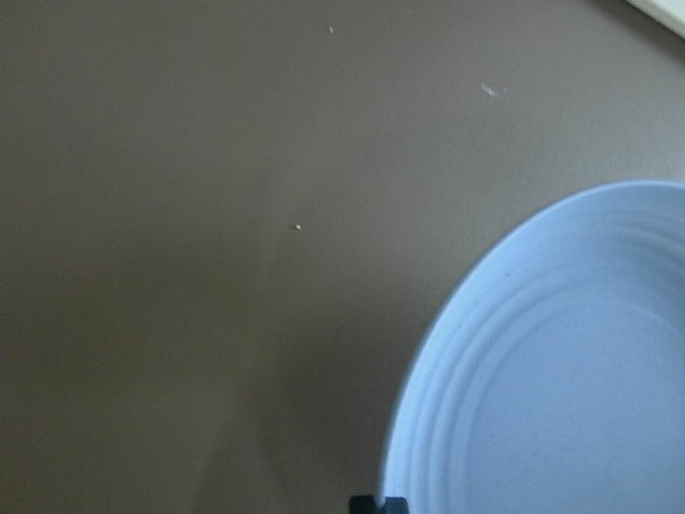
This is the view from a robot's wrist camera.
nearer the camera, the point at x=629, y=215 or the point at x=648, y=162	The point at x=629, y=215
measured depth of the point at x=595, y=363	7.7 in
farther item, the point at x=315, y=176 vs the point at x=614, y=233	The point at x=315, y=176
